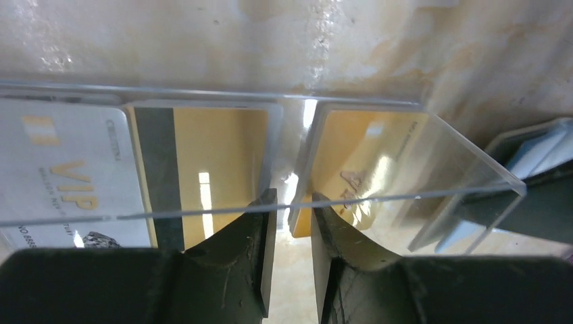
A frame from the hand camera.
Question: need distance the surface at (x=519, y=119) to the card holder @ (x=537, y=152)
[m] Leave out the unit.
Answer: 0.022

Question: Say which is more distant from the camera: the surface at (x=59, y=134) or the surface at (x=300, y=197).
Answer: surface at (x=300, y=197)

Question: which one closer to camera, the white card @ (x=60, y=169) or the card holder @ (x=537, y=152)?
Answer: white card

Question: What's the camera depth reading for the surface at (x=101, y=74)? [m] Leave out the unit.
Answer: 0.100

